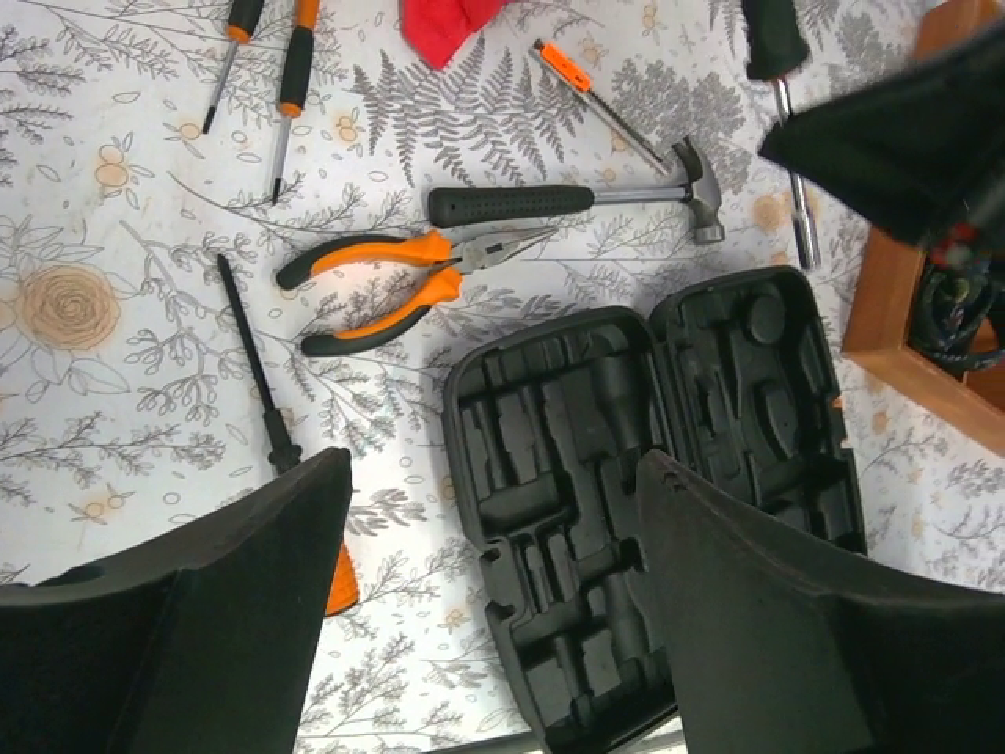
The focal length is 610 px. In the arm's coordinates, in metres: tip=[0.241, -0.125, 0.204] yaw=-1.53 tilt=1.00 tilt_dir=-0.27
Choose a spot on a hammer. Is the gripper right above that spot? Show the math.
Hammer: pixel (566, 200)
Where the gripper would land: (338, 435)
Error right in the image ~ 0.131 m
Error up in the image ~ 0.142 m
Image right, in the arm's axes = (cos(yaw), sin(yaw)) = (cos(-1.53), sin(-1.53)) = (0.041, -0.999)
Image up, in the arm's axes = (-sin(yaw), cos(yaw)) = (0.999, 0.041)
Move = error right * image right + error up * image up = 0.131 * (0.041, -0.999) + 0.142 * (0.999, 0.041) = (0.147, -0.125) m
New position = tip + move = (0.241, -0.125) + (0.147, -0.125) = (0.388, -0.250) m
Length of the move = sqrt(0.147**2 + (-0.125)**2) = 0.193 m
Lined up (within 0.02 m)? 0.193 >= 0.02, so no
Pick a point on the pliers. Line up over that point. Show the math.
Pliers: pixel (438, 288)
Where the gripper would land: (338, 435)
Error right in the image ~ 0.048 m
Error up in the image ~ 0.079 m
Image right, in the arm's axes = (cos(yaw), sin(yaw)) = (cos(-1.53), sin(-1.53)) = (0.041, -0.999)
Image up, in the arm's axes = (-sin(yaw), cos(yaw)) = (0.999, 0.041)
Move = error right * image right + error up * image up = 0.048 * (0.041, -0.999) + 0.079 * (0.999, 0.041) = (0.081, -0.045) m
New position = tip + move = (0.241, -0.125) + (0.081, -0.045) = (0.322, -0.170) m
Length of the move = sqrt(0.081**2 + (-0.045)**2) = 0.093 m
Lined up to begin with (within 0.02 m)? 0.093 >= 0.02, so no
